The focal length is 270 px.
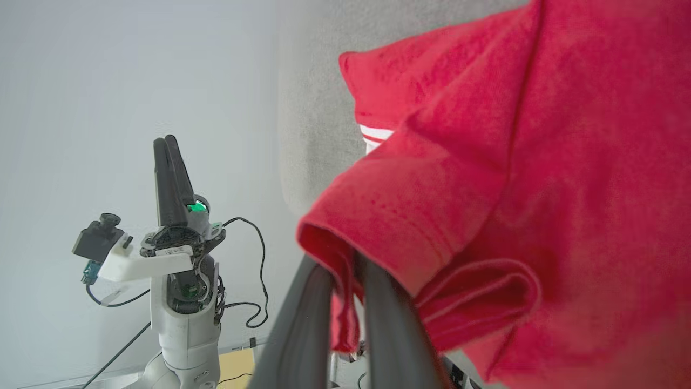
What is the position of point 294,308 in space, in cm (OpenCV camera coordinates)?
(-1.2, 2.9, 6.5)

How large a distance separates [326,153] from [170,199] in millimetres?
181

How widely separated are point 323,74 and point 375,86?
16.6 cm

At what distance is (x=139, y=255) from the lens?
0.247 m

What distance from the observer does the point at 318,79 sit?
354 mm

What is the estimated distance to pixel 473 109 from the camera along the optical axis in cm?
12.4

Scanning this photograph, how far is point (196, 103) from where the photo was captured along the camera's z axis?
67.0cm

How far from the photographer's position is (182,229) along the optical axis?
260mm

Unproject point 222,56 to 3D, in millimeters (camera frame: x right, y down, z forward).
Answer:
(-312, -342, 668)

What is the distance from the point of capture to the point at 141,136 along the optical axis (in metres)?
0.630

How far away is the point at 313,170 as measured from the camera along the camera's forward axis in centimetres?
39.4

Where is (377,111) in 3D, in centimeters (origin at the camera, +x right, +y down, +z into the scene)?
(2.5, -6.0, 20.0)

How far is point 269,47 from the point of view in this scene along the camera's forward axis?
2.409 ft

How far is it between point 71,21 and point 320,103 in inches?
24.36

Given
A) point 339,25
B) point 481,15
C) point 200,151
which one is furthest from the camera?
point 200,151

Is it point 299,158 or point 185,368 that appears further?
point 299,158

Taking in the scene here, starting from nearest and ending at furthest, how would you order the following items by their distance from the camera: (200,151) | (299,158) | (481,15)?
(481,15) → (299,158) → (200,151)

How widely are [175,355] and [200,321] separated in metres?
0.058

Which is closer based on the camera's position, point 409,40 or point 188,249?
point 409,40

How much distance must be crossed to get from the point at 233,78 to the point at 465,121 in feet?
2.316

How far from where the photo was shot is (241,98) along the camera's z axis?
69.7cm

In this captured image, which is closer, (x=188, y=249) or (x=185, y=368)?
(x=188, y=249)

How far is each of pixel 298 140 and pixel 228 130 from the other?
1.161 ft
